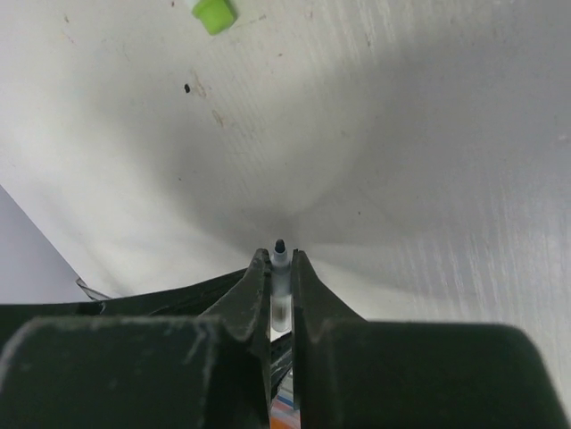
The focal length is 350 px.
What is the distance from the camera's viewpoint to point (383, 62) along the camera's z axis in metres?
0.086

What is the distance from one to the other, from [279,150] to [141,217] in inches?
6.35

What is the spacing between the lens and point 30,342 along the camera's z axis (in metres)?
0.033

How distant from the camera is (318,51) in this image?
0.094m

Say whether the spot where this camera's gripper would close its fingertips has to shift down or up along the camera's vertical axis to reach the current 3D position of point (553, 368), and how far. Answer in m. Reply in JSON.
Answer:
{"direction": "down", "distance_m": 0.031}

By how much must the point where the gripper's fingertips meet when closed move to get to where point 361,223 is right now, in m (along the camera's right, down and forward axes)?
(0.028, -0.015, -0.026)

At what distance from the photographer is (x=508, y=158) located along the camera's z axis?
0.082 metres

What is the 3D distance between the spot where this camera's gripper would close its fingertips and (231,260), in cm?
6.2

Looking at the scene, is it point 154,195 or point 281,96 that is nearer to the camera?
point 281,96

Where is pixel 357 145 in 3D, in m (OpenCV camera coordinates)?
(0.021, -0.022, 0.105)

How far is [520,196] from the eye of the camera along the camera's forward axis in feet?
0.280

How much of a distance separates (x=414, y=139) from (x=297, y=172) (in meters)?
0.046

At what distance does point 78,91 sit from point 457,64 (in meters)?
0.195

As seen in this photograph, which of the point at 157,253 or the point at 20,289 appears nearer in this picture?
the point at 157,253

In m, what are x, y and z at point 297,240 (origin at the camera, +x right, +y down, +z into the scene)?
(0.005, 0.010, 0.153)

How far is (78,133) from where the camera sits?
8.89 inches

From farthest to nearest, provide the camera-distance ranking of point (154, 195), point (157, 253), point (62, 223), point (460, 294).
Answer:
1. point (62, 223)
2. point (157, 253)
3. point (154, 195)
4. point (460, 294)

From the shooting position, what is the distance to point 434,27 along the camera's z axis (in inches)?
2.95

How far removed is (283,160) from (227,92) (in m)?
0.031

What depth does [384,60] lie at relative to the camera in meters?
0.085

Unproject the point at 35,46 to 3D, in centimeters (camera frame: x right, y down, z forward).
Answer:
(-13.8, -9.4, 18.9)

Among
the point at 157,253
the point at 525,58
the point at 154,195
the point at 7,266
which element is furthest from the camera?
the point at 7,266

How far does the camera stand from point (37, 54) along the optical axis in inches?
7.61

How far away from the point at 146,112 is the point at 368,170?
0.112 m

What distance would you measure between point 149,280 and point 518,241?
1.040 feet

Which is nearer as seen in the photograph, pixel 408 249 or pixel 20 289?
pixel 408 249

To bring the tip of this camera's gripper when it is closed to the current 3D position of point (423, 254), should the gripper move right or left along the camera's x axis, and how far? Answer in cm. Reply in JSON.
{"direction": "right", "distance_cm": 4.7}
